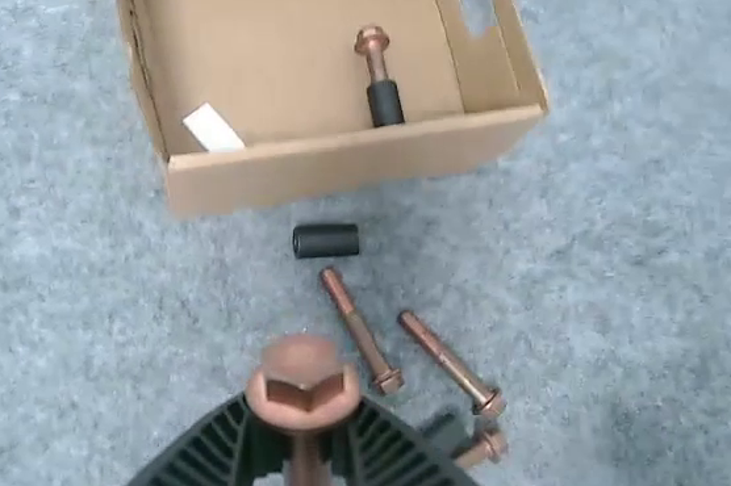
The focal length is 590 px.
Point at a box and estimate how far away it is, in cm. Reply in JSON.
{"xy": [263, 53], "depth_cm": 34.7}
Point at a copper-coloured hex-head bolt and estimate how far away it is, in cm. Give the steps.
Location: (371, 42)
Opposite edges: (372, 25), (372, 82)
Size in pixels = 82 − 25 = 57 px
Actual size ≈ 3.2 cm
Distance from the camera = focal length × actual size ÷ size in pixels = 590 × 3.2 ÷ 57 = 33.1 cm
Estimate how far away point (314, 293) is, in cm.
32.7
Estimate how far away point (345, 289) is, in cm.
32.3
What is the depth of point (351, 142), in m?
0.274
